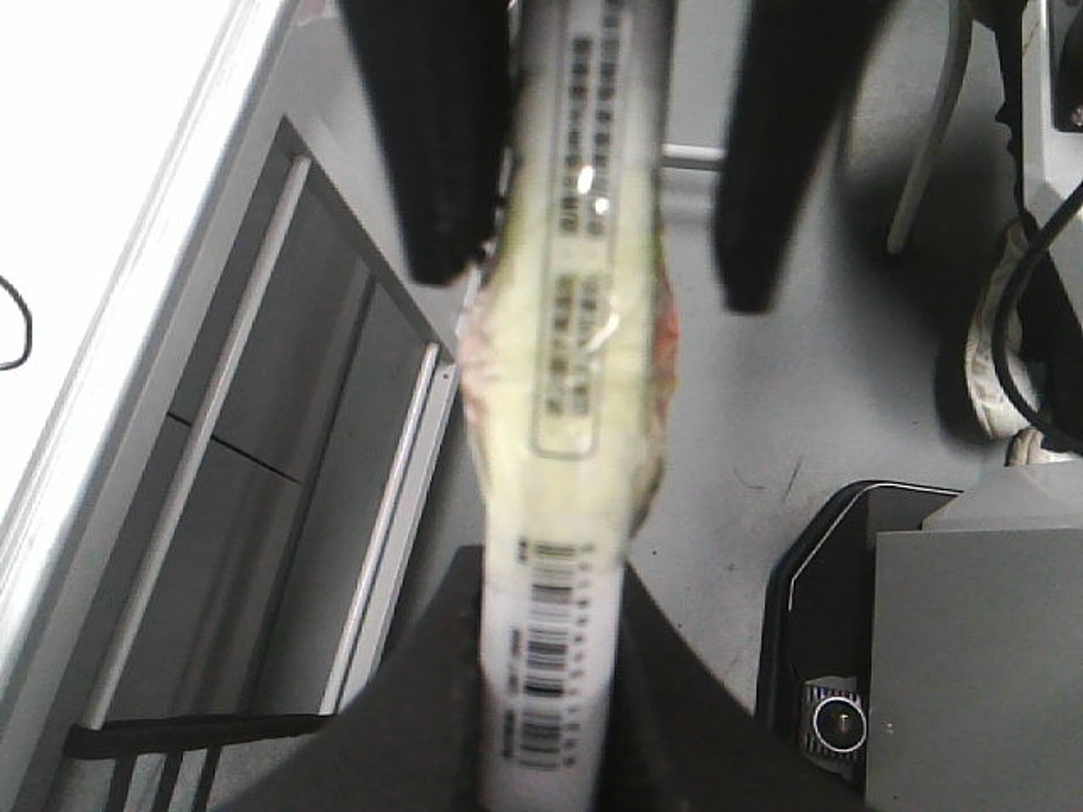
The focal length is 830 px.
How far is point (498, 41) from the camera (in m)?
0.067
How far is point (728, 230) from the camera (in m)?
0.073
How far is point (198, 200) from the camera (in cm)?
30.6
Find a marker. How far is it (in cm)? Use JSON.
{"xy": [566, 337], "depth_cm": 7.1}
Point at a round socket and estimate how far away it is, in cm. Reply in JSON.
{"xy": [840, 719], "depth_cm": 75.9}
